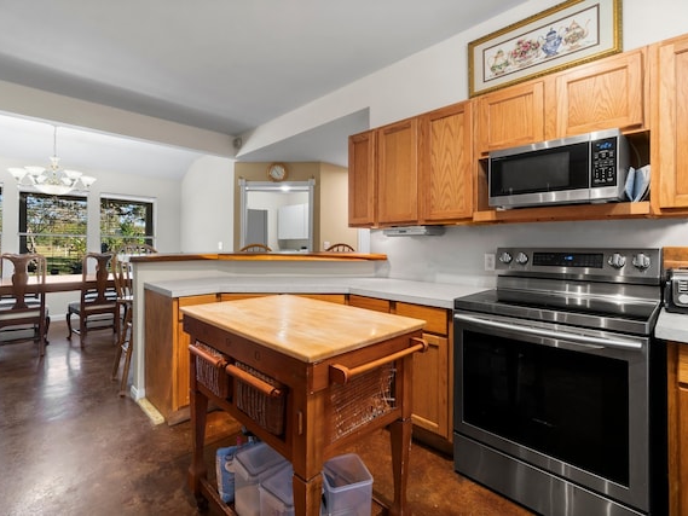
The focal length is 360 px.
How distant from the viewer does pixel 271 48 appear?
108 inches

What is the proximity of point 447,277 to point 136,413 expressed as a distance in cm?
236

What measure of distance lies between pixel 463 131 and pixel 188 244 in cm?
556

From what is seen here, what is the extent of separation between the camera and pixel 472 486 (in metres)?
1.78

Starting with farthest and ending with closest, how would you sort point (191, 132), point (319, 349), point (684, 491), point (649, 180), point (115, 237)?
point (115, 237) > point (191, 132) > point (649, 180) > point (684, 491) > point (319, 349)

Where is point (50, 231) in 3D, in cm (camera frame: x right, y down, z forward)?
(-444, -40, 532)

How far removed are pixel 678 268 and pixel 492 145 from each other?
3.42ft

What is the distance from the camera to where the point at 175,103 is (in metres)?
3.76

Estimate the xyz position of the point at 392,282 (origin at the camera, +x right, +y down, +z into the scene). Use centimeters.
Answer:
(36, 18, 272)

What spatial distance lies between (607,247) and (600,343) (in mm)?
771

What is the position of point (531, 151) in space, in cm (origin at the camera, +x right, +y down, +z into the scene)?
(96, -55, 189)

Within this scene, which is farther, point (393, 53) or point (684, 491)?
point (393, 53)

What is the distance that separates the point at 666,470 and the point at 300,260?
234cm

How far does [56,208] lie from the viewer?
17.6 ft

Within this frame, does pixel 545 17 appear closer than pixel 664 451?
No

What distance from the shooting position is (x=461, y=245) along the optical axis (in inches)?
101

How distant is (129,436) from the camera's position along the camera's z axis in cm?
212

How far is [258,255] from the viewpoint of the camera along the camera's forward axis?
2898 mm

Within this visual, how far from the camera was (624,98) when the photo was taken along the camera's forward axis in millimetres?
1709

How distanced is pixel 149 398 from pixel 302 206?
377cm

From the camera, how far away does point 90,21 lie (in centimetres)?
237

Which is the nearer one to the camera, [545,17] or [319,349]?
[319,349]

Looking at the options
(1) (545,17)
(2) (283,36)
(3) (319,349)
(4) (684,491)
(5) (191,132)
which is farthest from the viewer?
(5) (191,132)
